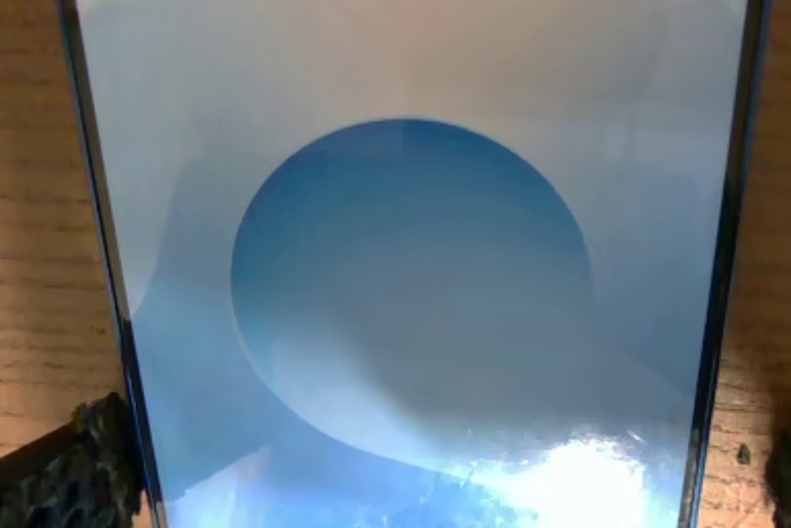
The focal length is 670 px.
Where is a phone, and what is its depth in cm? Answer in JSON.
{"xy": [413, 46], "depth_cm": 7.1}
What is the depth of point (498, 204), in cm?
7.7
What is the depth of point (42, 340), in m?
0.094
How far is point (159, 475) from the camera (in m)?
0.091
